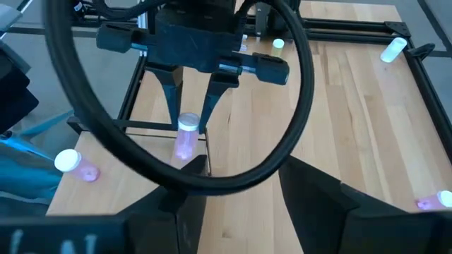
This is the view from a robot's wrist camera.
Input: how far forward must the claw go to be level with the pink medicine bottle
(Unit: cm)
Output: 15.4 centimetres.
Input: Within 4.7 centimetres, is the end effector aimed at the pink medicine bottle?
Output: No.
